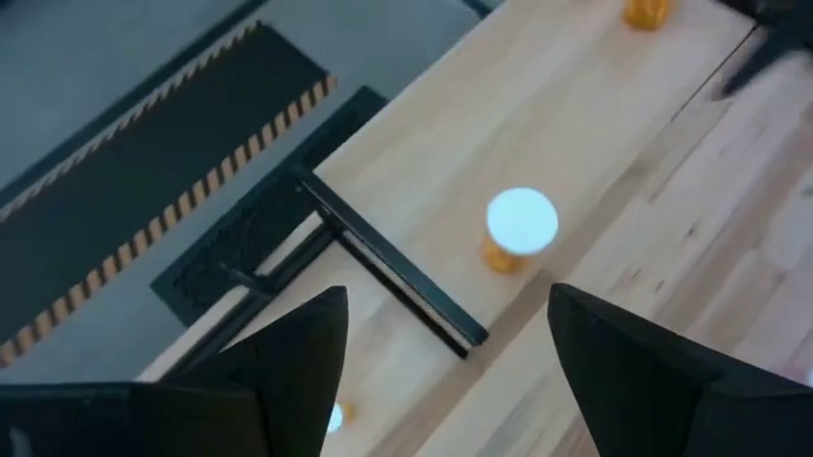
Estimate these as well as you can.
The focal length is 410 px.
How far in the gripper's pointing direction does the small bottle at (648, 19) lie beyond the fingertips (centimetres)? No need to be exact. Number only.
33
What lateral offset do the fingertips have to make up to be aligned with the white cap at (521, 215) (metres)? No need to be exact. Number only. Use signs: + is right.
0.06
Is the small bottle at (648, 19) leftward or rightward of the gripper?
right
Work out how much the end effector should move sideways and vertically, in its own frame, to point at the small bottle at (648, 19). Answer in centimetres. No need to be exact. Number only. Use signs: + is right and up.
[21, 11]
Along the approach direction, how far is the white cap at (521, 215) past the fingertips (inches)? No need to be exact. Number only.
6
